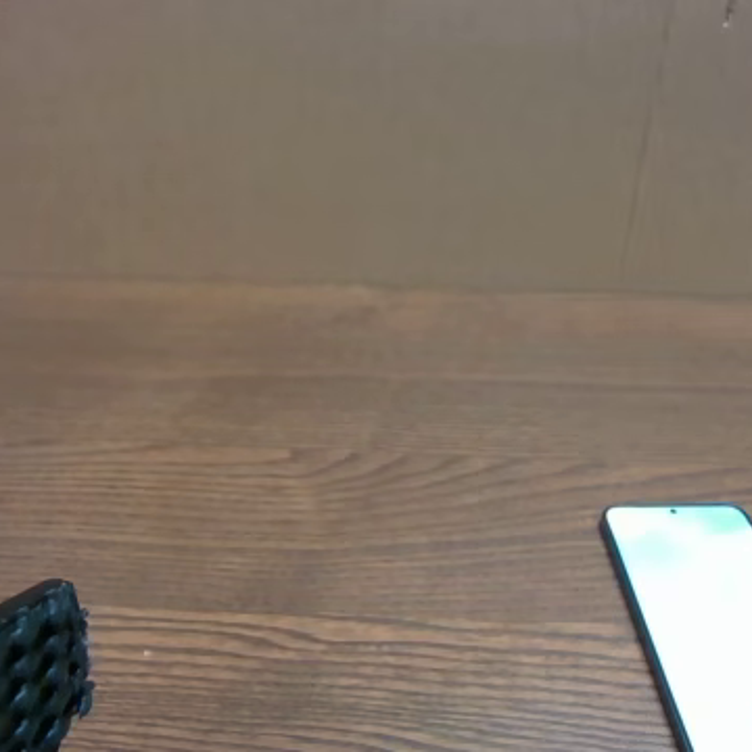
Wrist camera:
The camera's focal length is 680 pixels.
* **fingertips → the phone (cm):** 27
